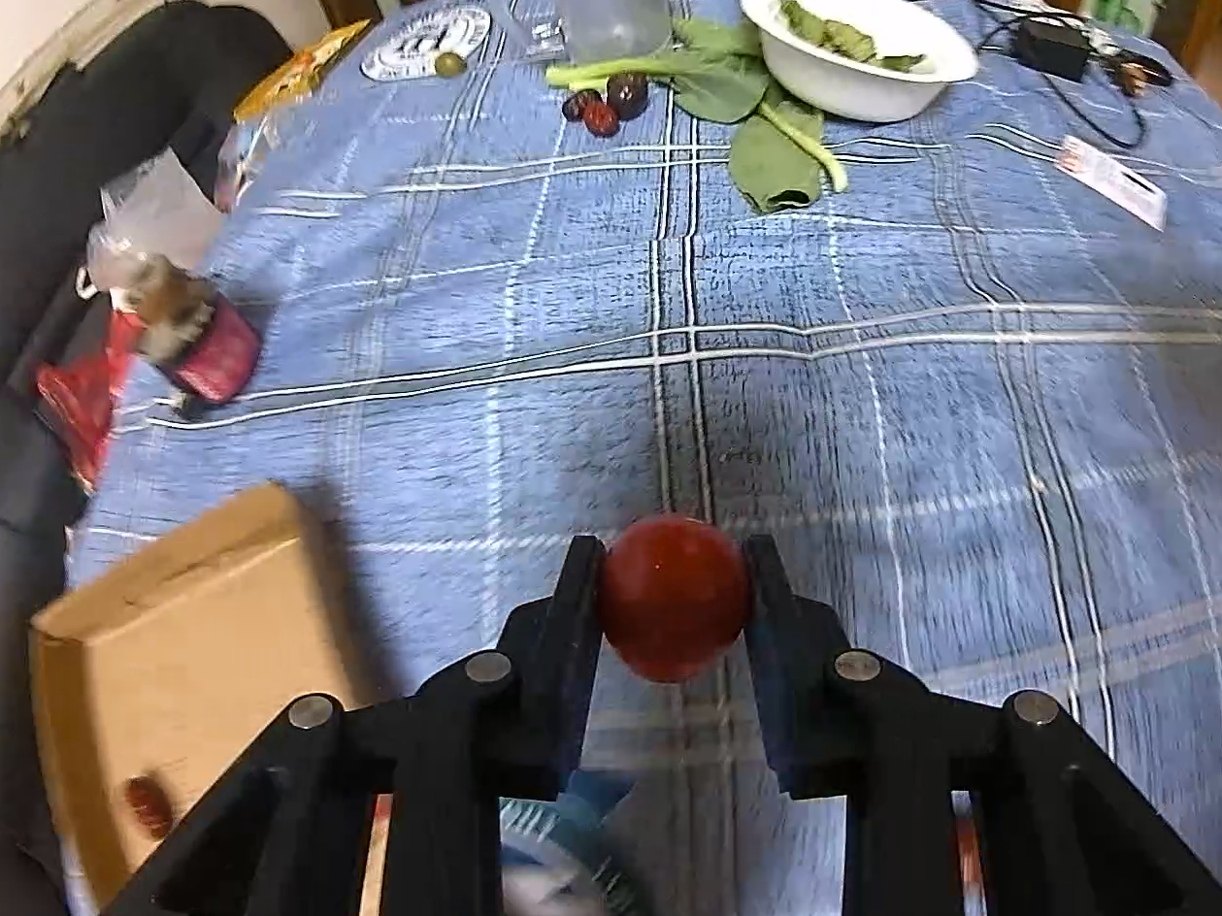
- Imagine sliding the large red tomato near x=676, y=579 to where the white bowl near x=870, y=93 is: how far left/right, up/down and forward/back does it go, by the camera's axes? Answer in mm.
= 112 to the right / 204 up / 194 forward
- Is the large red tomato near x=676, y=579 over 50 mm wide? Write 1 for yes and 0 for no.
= 0
